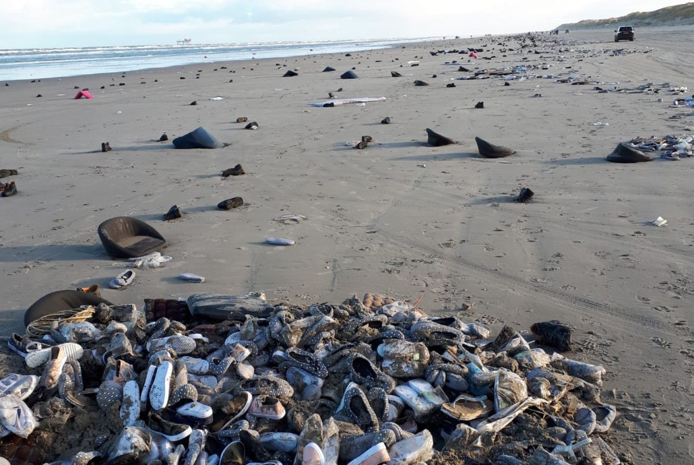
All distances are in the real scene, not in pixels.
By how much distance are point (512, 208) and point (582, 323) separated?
2410mm

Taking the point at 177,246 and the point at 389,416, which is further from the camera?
the point at 177,246

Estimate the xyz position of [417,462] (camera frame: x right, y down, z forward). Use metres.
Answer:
(0.32, 1.06, 2.59)

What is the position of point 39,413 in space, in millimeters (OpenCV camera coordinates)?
(-1590, 934, 2914)

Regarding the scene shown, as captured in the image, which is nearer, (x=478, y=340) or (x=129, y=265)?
(x=478, y=340)

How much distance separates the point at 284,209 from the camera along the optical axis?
21.6ft

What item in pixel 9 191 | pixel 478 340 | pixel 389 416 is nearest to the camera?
pixel 389 416

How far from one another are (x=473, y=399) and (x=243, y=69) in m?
28.5

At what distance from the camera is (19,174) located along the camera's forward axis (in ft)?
27.9

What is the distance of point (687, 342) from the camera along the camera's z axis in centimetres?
368

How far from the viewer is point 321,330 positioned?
3523 millimetres

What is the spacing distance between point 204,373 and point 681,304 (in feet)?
11.1

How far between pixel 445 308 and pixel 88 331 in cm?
253

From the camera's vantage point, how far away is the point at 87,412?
2.97 metres

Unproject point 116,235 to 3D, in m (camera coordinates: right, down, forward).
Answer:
(-2.25, 0.03, 5.50)

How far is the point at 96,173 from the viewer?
8438mm

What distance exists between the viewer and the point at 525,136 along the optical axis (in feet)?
31.2

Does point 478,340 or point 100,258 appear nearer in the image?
point 478,340

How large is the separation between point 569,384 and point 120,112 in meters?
13.8

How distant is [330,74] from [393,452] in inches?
888

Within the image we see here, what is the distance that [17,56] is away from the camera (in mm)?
56938

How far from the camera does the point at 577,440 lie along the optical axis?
9.13ft

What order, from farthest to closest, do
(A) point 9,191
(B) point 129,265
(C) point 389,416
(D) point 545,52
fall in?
(D) point 545,52 > (A) point 9,191 > (B) point 129,265 > (C) point 389,416
